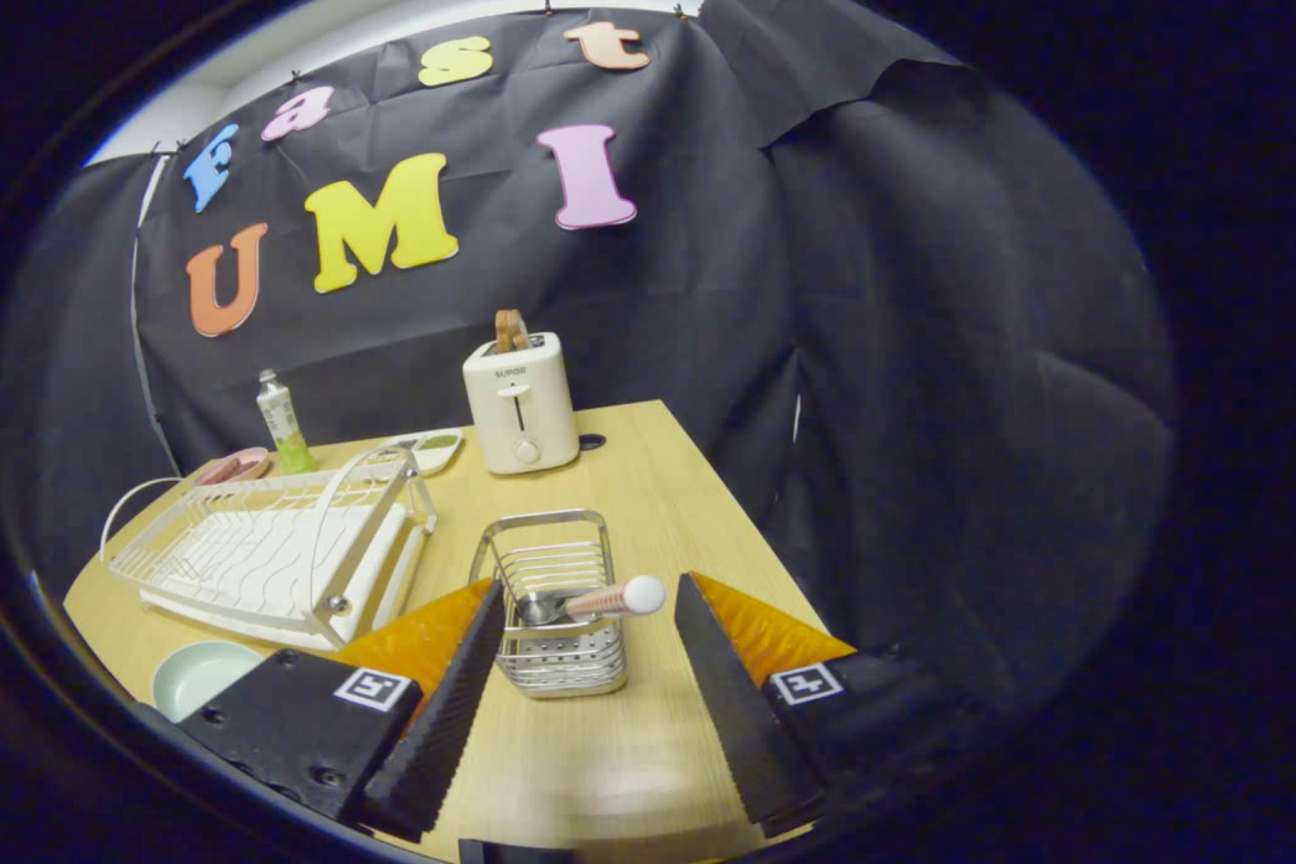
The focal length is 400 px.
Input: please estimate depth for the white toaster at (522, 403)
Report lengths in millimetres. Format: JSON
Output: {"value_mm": 450}
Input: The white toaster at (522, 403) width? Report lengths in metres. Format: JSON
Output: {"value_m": 0.122}
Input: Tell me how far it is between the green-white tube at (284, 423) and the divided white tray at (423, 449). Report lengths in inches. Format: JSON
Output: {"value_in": 10.3}
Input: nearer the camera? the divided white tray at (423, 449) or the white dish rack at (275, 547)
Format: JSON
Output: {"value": "white dish rack"}
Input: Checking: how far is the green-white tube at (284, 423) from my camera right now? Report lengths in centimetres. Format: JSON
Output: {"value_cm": 52.3}
